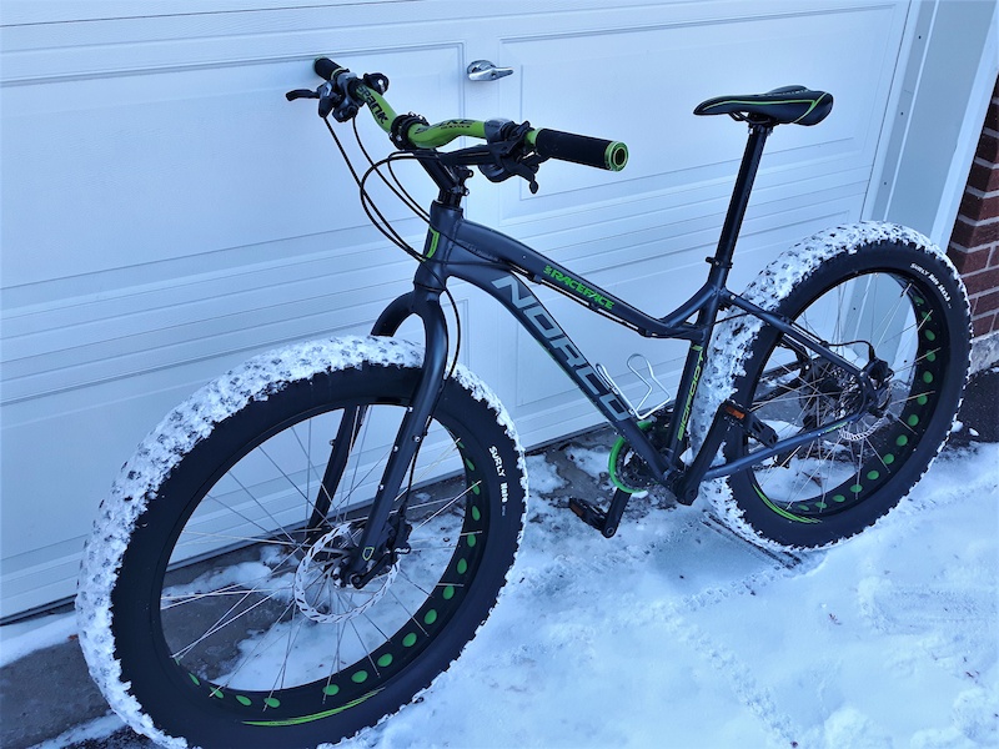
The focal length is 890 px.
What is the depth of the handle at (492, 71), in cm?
171.4
